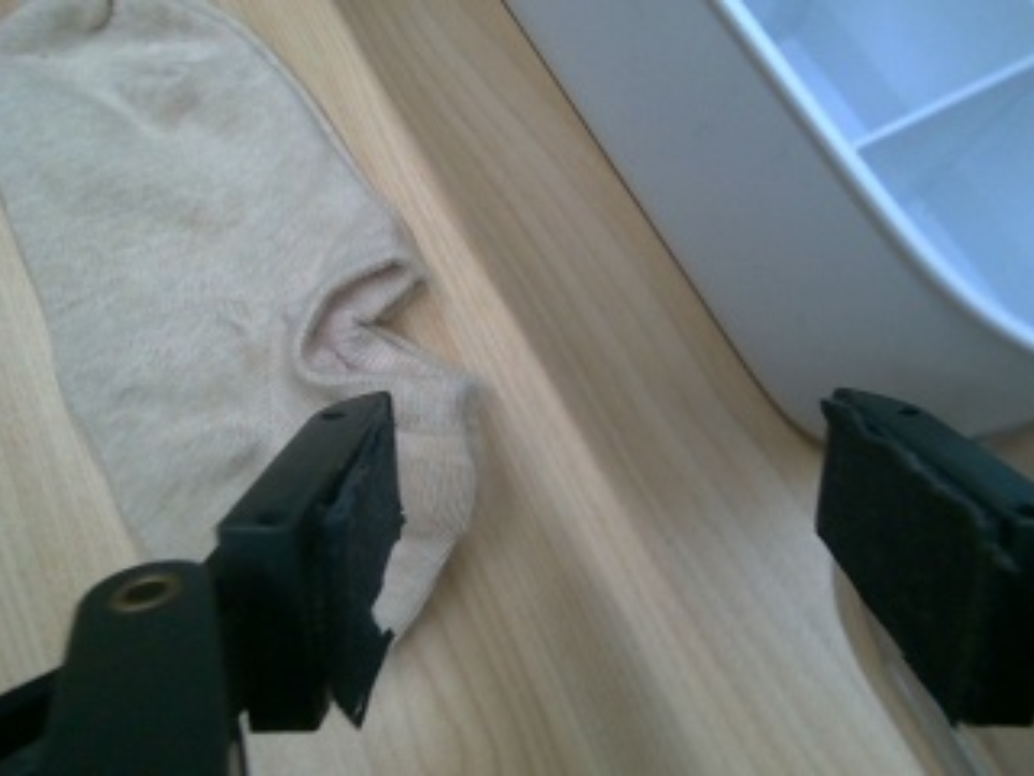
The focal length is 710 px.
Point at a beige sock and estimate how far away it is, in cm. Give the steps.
Position in the image: (224, 263)
Edges: (62, 381), (404, 236)
Apparent size = sqrt((404 - 62)^2 + (381 - 236)^2) = 371 px
True size: about 8.9 cm
Distance from the camera = focal length * true size / apparent size = 710 * 8.9 / 371 = 17.0 cm
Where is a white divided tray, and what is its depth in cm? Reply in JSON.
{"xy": [928, 172], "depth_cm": 17.6}
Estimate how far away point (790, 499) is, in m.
0.170
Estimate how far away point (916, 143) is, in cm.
15.1
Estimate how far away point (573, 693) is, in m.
0.153
